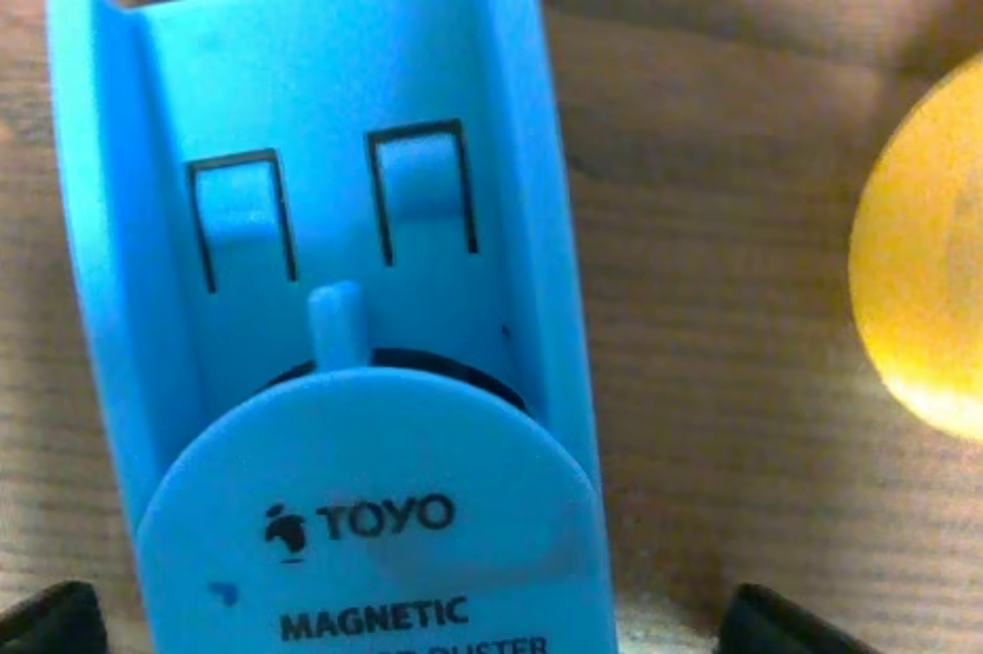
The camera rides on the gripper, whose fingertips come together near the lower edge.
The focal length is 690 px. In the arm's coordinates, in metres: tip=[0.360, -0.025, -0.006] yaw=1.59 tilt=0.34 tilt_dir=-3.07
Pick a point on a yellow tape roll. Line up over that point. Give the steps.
Yellow tape roll: pixel (960, 294)
Spot straight below the gripper: (398, 622)
Error right in the picture ≈ 0.065 m
Error up in the picture ≈ 0.047 m
Picture right, in the arm's axes = (cos(yaw), sin(yaw)) = (cos(1.59), sin(1.59)) = (-0.019, 1.000)
Picture up, in the arm's axes = (-sin(yaw), cos(yaw)) = (-1.000, -0.019)
Move = error right × picture right + error up × picture up = 0.065 × (-0.019, 1.000) + 0.047 × (-1.000, -0.019) = (-0.048, 0.064) m
Target = tip + move = (0.360, -0.025) + (-0.048, 0.064) = (0.312, 0.039) m
Distance to move = √((-0.048)² + 0.064²) = 0.080 m
Lined up already (within 0.02 m)? 0.080 ≥ 0.02, so no
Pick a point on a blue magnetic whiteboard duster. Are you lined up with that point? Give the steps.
Blue magnetic whiteboard duster: pixel (319, 199)
Spot straight below the gripper: (398, 622)
Error right in the picture ≈ -0.011 m
Error up in the picture ≈ 0.057 m
Picture right, in the arm's axes = (cos(yaw), sin(yaw)) = (cos(1.59), sin(1.59)) = (-0.019, 1.000)
Picture up, in the arm's axes = (-sin(yaw), cos(yaw)) = (-1.000, -0.019)
Move = error right × picture right + error up × picture up = -0.011 × (-0.019, 1.000) + 0.057 × (-1.000, -0.019) = (-0.057, -0.012) m
Target = tip + move = (0.360, -0.025) + (-0.057, -0.012) = (0.303, -0.037) m
Distance to move = √((-0.057)² + (-0.012)²) = 0.058 m
Lined up (within 0.02 m)? 0.058 ≥ 0.02, so no
